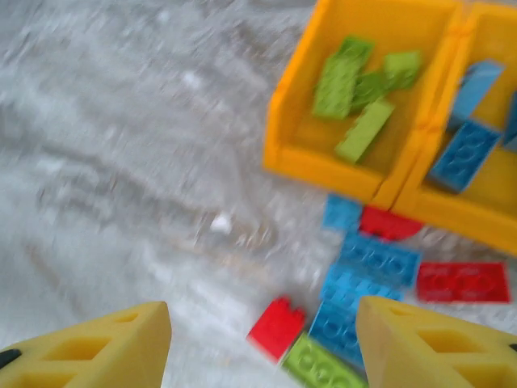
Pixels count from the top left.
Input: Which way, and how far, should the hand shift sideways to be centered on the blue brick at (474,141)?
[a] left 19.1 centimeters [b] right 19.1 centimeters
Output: [b] right 19.1 centimeters
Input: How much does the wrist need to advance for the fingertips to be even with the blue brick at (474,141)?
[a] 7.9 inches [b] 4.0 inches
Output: [a] 7.9 inches
